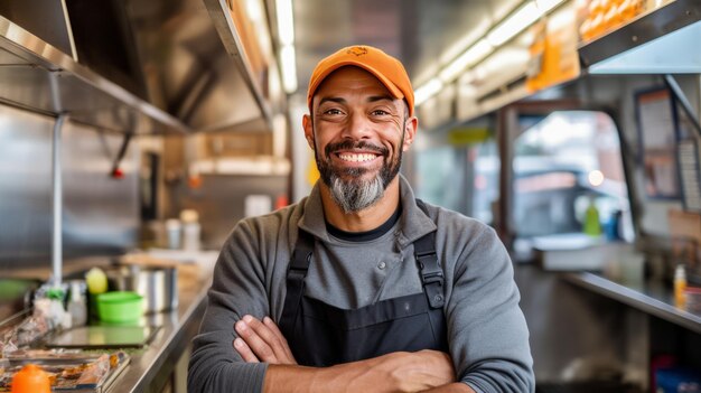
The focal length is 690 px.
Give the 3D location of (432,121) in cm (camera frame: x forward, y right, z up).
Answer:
(740, 88, 81)

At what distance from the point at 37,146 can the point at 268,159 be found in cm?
634

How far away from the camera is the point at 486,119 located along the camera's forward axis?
584cm

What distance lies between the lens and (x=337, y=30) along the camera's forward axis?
4906 mm

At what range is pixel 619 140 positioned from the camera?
4566mm

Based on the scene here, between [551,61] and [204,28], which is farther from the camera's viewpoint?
[551,61]

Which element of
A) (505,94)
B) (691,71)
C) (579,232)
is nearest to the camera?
(691,71)

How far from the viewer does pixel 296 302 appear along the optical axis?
1.87 meters

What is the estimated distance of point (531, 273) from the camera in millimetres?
4664

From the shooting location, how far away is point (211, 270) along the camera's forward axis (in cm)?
424

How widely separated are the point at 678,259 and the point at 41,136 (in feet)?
11.3

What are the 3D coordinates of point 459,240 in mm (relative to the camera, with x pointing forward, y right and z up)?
(1895, 300, -120)

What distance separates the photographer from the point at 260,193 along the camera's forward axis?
20.7 feet

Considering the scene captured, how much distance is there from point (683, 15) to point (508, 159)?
2.82m

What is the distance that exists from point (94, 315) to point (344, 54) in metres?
1.59

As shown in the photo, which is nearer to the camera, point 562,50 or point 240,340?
point 240,340

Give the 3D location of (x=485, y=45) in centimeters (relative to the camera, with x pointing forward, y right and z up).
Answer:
(471, 92, 103)

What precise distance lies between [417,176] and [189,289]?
5349 mm

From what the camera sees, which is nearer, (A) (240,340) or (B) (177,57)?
(A) (240,340)

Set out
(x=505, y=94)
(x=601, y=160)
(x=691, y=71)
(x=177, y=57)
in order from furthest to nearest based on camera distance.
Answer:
(x=601, y=160) > (x=505, y=94) > (x=177, y=57) > (x=691, y=71)

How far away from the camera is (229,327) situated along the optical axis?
1.81 m

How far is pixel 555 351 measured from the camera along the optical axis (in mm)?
4719

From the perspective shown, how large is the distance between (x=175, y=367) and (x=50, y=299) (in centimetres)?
53
